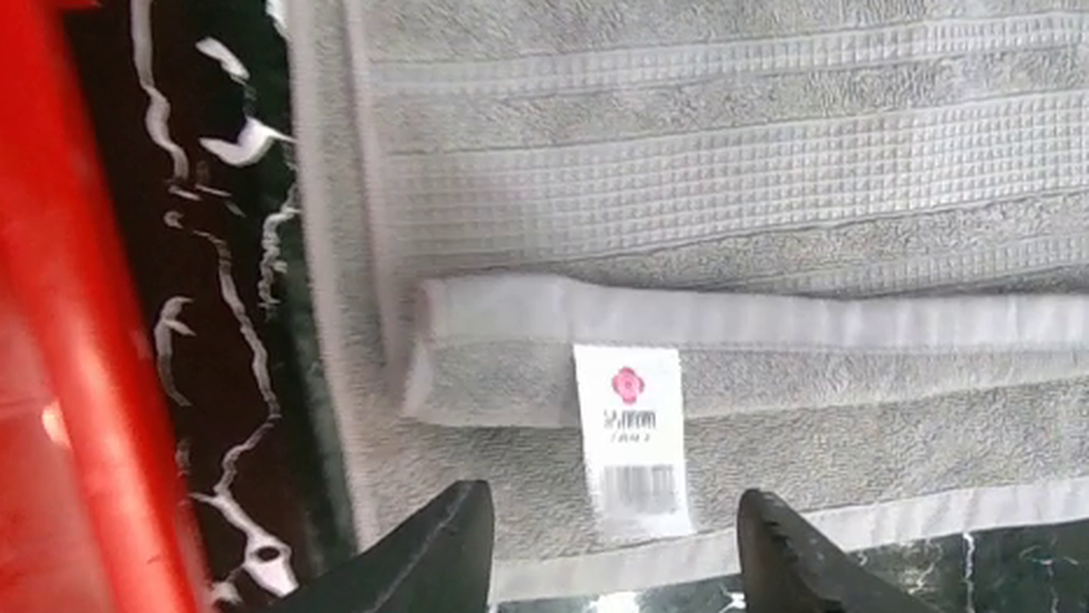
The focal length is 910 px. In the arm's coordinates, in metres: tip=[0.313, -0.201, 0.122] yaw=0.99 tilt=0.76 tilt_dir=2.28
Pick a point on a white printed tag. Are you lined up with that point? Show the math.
White printed tag: pixel (630, 388)
Spot straight below the gripper: (518, 408)
Gap right in the picture ≈ 0.032 m
Gap up in the picture ≈ 0.006 m
Picture right, in the arm's axes = (cos(yaw), sin(yaw)) = (cos(0.99), sin(0.99)) = (0.549, 0.836)
Picture up, in the arm's axes = (-sin(yaw), cos(yaw)) = (-0.836, 0.549)
Move = gap right * picture right + gap up * picture up = 0.032 * (0.549, 0.836) + 0.006 * (-0.836, 0.549) = (0.013, 0.030) m
Target = tip + move = (0.313, -0.201) + (0.013, 0.030) = (0.326, -0.171) m
Distance to move = sqrt(0.013^2 + 0.030^2) = 0.033 m
Lined up (within 0.02 m)? 0.033 >= 0.02, so no
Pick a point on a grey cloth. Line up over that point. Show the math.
Grey cloth: pixel (957, 131)
Spot straight below the gripper: (518, 408)
Gap right in the picture ≈ 0.128 m
Gap up in the picture ≈ 0.080 m
Picture right, in the arm's axes = (cos(yaw), sin(yaw)) = (cos(0.99), sin(0.99)) = (0.549, 0.836)
Picture up, in the arm's axes = (-sin(yaw), cos(yaw)) = (-0.836, 0.549)
Move = gap right * picture right + gap up * picture up = 0.128 * (0.549, 0.836) + 0.080 * (-0.836, 0.549) = (0.003, 0.151) m
Target = tip + move = (0.313, -0.201) + (0.003, 0.151) = (0.316, -0.050) m
Distance to move = sqrt(0.003^2 + 0.151^2) = 0.151 m
Already lined up (within 0.02 m)? 0.151 >= 0.02, so no
